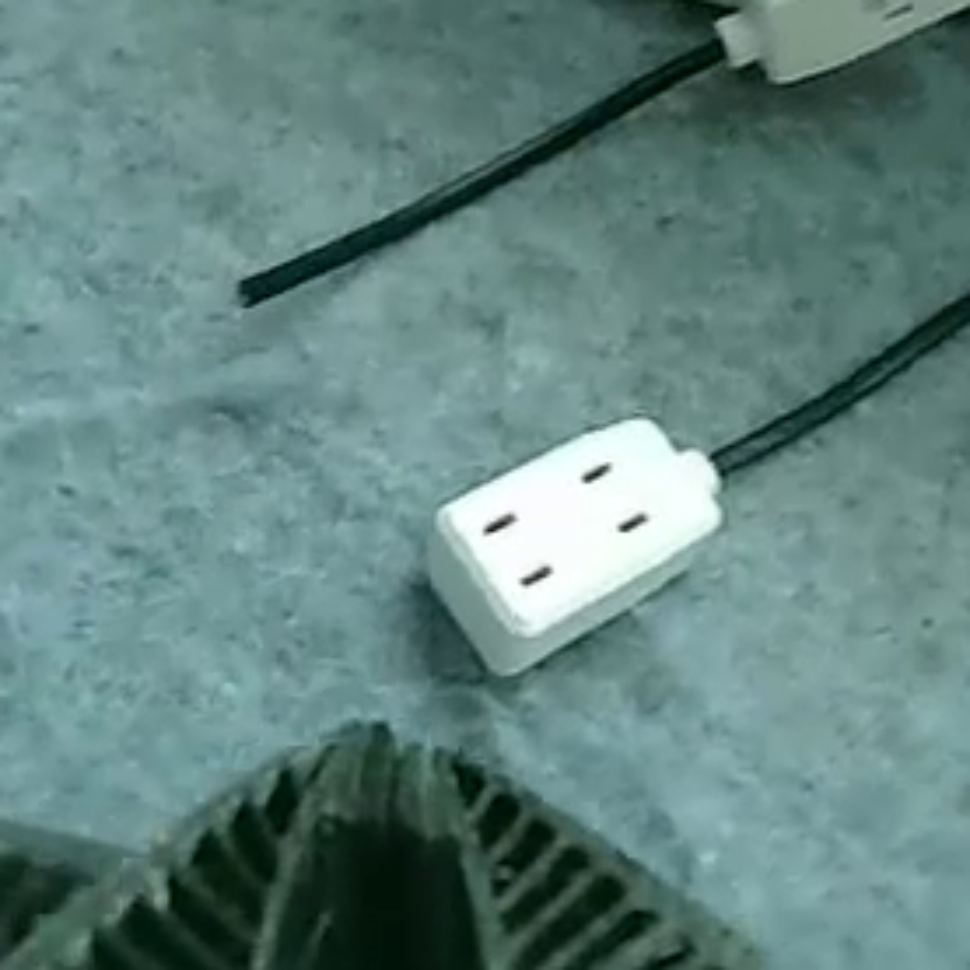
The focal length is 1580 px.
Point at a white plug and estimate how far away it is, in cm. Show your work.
Pixel: (537, 555)
Opposite edges: (444, 607), (712, 468)
Apparent size = √((712 − 444)² + (607 − 468)²) = 302 px
Actual size ≈ 5.0 cm
Depth = focal length × actual size / apparent size = 1580 × 5.0 / 302 = 26.2 cm
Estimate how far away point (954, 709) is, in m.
0.279
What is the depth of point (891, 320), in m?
0.308
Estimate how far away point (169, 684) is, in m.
0.262
